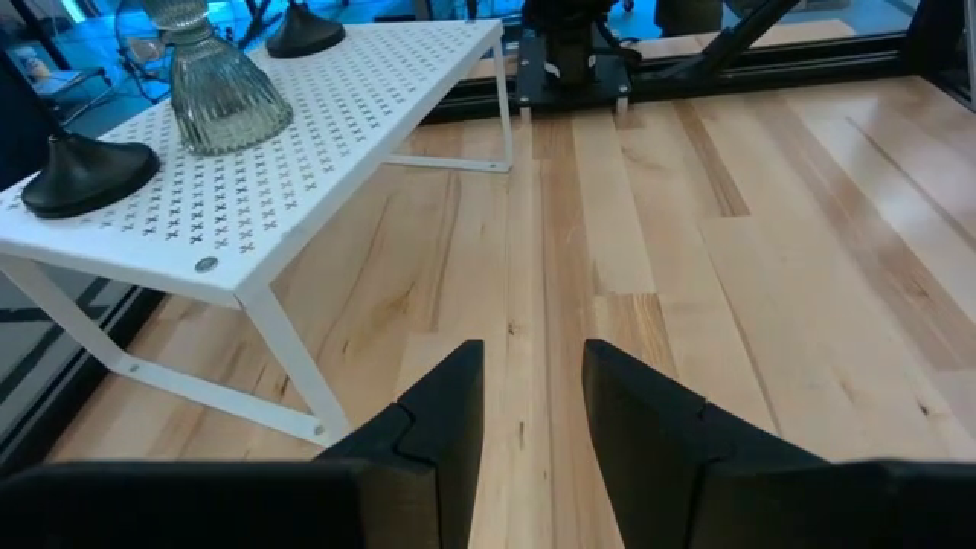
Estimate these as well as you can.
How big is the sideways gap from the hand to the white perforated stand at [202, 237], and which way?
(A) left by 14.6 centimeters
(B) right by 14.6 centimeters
(A)

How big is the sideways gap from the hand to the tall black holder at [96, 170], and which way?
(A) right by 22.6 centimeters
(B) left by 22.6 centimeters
(B)

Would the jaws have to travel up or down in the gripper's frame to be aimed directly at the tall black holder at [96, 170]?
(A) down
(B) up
(B)

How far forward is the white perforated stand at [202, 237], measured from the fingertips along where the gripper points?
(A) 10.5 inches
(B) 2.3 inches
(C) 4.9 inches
(C)

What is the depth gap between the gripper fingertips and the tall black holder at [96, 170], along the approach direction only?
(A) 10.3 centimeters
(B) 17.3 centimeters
(B)

